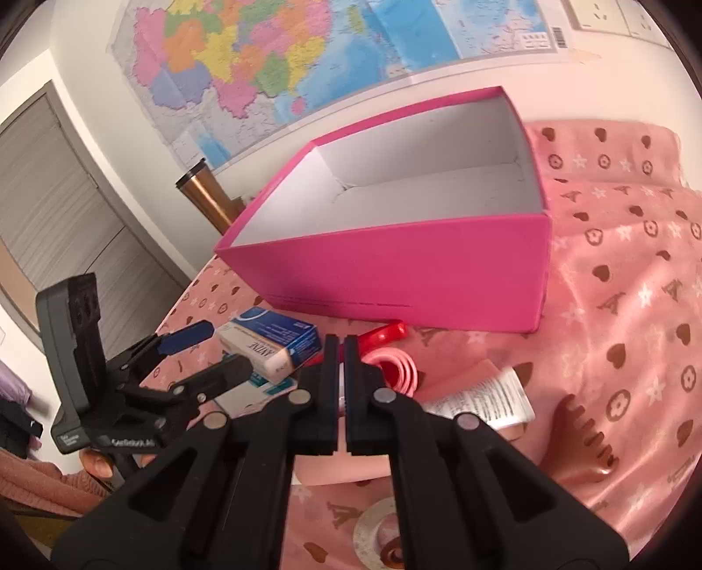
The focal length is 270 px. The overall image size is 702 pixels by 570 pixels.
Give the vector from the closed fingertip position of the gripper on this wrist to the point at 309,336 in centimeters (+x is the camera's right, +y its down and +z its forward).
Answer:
(-2.8, 1.7, 10.1)

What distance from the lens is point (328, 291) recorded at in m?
0.221

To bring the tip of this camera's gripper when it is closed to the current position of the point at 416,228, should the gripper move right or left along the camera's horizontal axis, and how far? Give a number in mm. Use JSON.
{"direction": "right", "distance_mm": 36}

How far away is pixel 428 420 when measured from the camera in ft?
0.232

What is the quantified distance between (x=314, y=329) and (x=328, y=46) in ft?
1.247

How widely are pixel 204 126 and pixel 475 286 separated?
657 mm

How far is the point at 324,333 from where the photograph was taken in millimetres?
257

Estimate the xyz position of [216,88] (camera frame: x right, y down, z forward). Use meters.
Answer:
(-0.256, -0.384, 0.415)

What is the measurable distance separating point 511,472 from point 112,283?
1601 millimetres

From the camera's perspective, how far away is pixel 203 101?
45.4 centimetres

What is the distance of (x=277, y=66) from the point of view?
33.9 cm

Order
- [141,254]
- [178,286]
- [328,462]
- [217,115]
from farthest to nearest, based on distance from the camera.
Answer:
[178,286], [141,254], [217,115], [328,462]

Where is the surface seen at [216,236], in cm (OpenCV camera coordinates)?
(-48.1, -14.7, 96.1)

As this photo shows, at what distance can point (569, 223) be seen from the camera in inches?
7.25

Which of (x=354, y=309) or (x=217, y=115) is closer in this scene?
(x=354, y=309)

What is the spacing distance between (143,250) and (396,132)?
143.6cm

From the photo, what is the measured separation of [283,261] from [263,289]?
0.273ft

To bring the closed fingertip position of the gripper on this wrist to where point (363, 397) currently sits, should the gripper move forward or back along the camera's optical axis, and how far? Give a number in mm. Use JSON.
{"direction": "back", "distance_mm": 45}

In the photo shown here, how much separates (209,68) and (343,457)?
637 millimetres

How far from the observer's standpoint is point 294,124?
0.426 meters

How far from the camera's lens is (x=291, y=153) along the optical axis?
19.01 inches

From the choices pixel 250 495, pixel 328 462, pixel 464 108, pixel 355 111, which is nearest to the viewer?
pixel 250 495

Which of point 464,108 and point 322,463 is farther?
point 464,108

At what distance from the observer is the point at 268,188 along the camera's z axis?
32.5cm

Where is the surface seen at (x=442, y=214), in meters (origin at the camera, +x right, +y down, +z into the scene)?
(0.113, -0.067, 0.279)

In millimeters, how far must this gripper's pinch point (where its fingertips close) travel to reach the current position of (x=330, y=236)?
68

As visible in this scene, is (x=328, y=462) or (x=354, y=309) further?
(x=354, y=309)
